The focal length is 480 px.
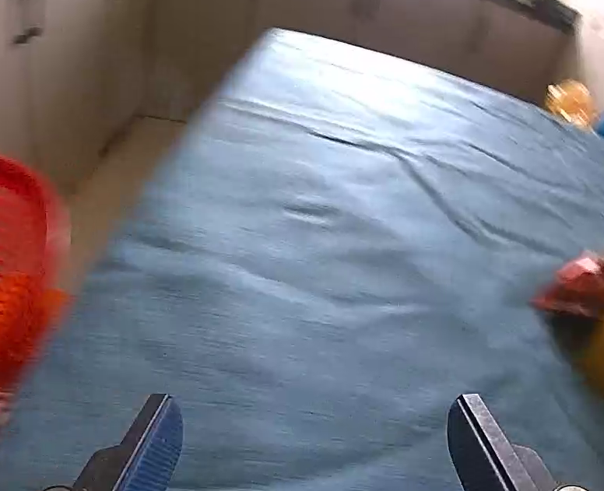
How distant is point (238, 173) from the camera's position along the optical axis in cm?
29.2

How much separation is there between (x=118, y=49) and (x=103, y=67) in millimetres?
107

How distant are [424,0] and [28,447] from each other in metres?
1.63

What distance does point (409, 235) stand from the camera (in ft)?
0.92

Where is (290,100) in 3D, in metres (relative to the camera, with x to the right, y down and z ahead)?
(-0.010, -0.124, 0.395)

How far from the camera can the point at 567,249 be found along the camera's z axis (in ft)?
1.04

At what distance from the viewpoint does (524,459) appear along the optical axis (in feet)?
0.26

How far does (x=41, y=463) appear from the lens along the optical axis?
0.14 meters

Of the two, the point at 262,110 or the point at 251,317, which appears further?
the point at 262,110

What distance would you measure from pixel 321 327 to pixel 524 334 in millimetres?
115

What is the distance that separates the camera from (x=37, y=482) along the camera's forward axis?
129mm

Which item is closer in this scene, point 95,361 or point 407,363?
point 95,361

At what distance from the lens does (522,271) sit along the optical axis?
28.2 centimetres

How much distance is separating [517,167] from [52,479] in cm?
42.3

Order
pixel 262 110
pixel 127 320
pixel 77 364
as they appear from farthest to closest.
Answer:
pixel 262 110
pixel 127 320
pixel 77 364

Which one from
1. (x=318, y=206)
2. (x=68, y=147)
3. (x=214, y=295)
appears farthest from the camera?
(x=68, y=147)

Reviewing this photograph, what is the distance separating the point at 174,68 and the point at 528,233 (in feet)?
5.39

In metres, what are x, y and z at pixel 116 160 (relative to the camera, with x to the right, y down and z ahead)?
(-0.631, -0.294, 1.527)

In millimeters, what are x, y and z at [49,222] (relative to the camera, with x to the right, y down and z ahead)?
(-128, -13, 219)

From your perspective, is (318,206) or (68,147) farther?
(68,147)

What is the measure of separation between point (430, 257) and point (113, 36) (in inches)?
54.65

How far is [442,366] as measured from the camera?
20.9cm

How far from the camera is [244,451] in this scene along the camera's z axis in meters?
0.16
